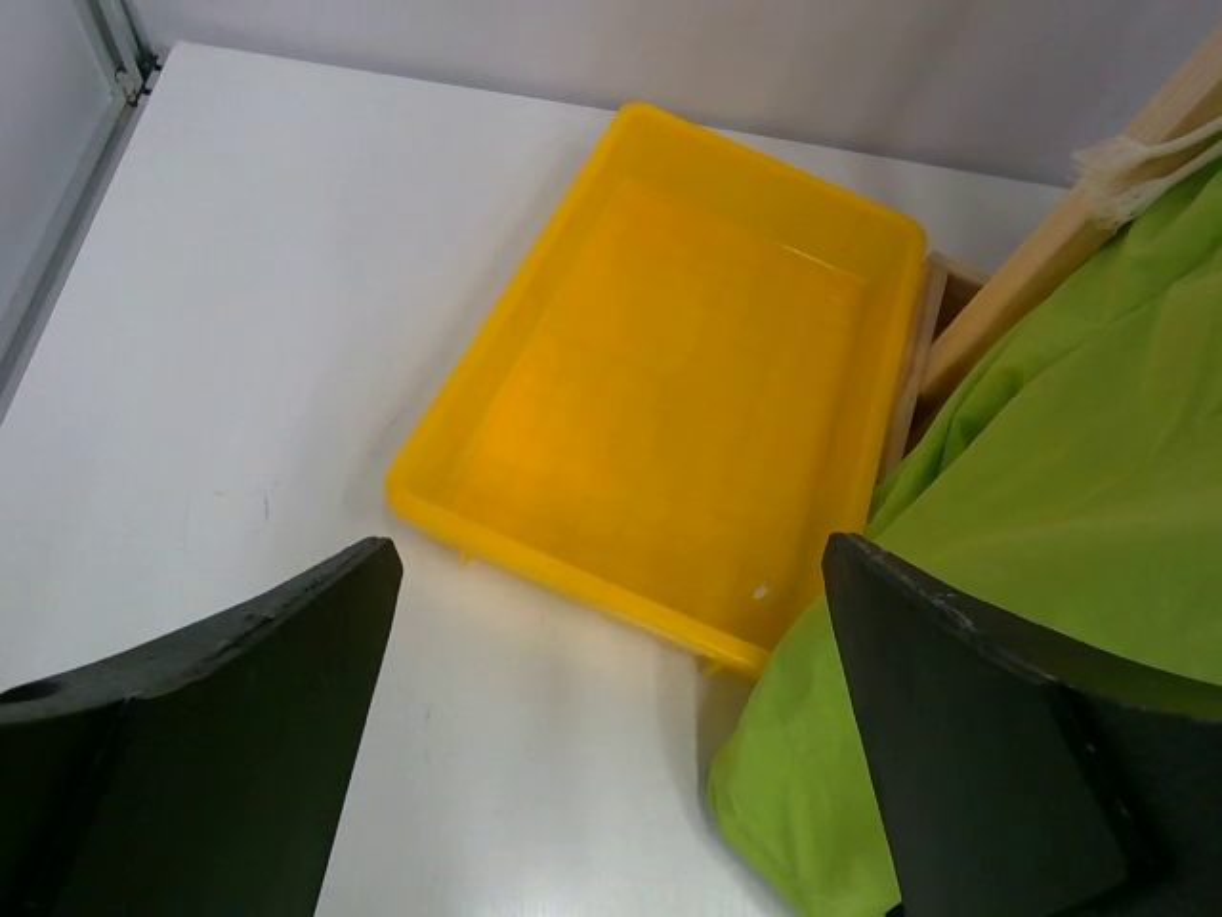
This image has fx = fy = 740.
From the image, the width of the yellow tray is estimated at 24.9 centimeters.
